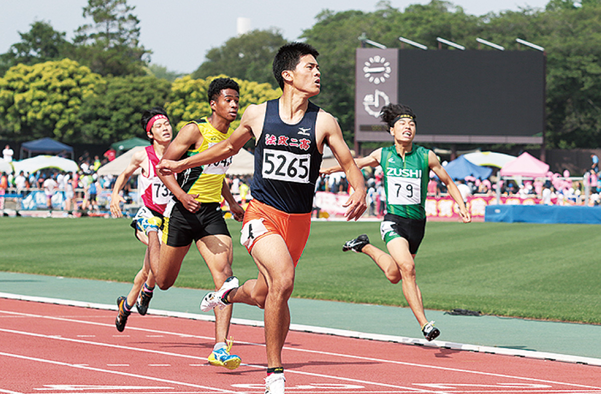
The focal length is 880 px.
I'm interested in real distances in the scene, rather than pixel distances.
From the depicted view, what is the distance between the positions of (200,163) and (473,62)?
5063 cm

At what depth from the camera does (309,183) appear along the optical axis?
20.1ft

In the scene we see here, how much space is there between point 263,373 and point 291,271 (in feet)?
4.70

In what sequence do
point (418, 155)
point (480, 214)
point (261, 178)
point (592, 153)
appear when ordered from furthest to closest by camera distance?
point (592, 153) > point (480, 214) > point (418, 155) > point (261, 178)

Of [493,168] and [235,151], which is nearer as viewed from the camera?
[235,151]

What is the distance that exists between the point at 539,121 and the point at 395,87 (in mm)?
9321

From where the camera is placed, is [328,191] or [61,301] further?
[328,191]

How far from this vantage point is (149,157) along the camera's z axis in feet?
30.9

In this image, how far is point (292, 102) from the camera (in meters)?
6.12

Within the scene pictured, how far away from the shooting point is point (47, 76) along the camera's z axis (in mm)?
76312

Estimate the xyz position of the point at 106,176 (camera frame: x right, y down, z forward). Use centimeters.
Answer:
(-1021, -105, 4606)

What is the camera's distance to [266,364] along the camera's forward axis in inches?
293

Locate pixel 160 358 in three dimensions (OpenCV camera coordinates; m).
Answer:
(-1.23, 1.41, 7.67)

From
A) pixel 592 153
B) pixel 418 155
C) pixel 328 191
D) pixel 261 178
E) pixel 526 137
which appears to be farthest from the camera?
pixel 592 153

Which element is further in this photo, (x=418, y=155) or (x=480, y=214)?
(x=480, y=214)

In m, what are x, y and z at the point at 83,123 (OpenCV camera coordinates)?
(-18.70, -6.30, 75.44)

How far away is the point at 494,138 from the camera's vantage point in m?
55.5

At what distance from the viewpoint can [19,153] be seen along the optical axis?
227 ft

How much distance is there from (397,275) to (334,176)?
121 feet

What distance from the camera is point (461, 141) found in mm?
55469

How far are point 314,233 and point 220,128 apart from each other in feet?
66.6

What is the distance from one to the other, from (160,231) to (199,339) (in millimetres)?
1180

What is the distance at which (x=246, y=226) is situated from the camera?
617 cm
